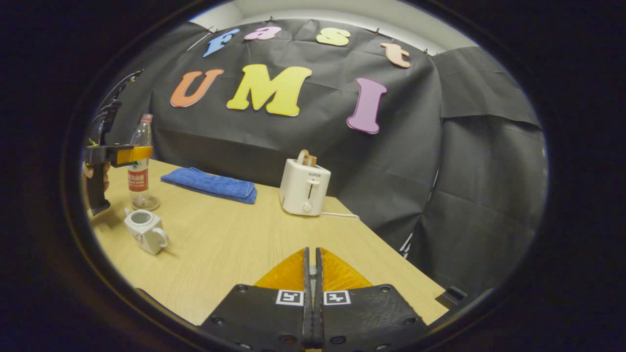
- Distance between the folded blue cloth near (x=210, y=185) and the wooden table near (x=234, y=244) please
Round it.
- About 0.29 m.
- The spot at pixel (x=219, y=169) is how far from the camera? Round it.
- About 0.65 m.
- Which object lies further away from the lens, the wooden table near (x=234, y=244) or the white toaster near (x=304, y=188)?
- The white toaster.
- How far does the camera sit from the folded blue cloth near (x=210, y=185)? Round it.
- About 0.45 m.
- Which of the two, the spot at pixel (x=209, y=121) or the spot at pixel (x=223, y=236), is further from the camera?
- The spot at pixel (x=209, y=121).
- how about the spot at pixel (x=336, y=174), is it farther than 0.3 m from the camera
- Yes.
- Identify the one closer to the camera: the spot at pixel (x=279, y=143) or the spot at pixel (x=263, y=296).
- The spot at pixel (x=263, y=296).
- What distance separates the spot at pixel (x=239, y=157) from the camera? Round it.
- About 0.64 m.
